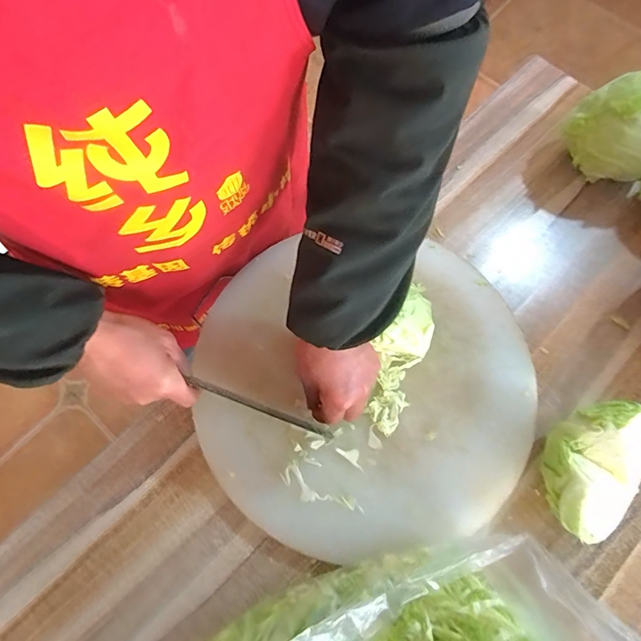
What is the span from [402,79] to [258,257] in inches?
13.44

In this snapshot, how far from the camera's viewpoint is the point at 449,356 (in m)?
0.559

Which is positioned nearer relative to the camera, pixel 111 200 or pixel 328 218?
pixel 111 200

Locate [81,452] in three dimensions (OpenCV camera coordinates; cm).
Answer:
(-71.9, 39.7, 128.2)

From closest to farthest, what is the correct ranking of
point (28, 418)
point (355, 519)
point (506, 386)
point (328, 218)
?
1. point (328, 218)
2. point (355, 519)
3. point (506, 386)
4. point (28, 418)

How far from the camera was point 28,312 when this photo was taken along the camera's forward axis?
0.335 metres

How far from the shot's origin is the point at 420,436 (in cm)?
52.8

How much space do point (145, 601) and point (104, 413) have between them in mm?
898

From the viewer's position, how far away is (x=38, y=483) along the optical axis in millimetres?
1193

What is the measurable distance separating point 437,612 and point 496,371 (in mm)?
271

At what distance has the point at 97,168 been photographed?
0.239 metres

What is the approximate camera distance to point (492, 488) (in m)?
0.500

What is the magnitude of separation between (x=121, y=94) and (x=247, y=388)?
1.258 feet

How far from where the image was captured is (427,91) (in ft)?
0.909

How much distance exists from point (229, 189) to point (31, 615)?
1.701ft

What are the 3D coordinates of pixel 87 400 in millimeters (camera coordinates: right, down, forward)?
(-700, 239, 1283)

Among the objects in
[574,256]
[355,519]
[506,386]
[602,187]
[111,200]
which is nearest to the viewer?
[111,200]

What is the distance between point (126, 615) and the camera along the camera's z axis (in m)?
0.476

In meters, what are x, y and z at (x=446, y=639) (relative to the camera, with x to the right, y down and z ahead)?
(0.117, 0.298, 0.412)

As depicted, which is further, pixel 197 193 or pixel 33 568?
pixel 33 568

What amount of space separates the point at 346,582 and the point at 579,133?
656mm

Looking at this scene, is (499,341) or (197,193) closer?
(197,193)

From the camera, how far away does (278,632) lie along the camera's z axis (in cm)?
42.7
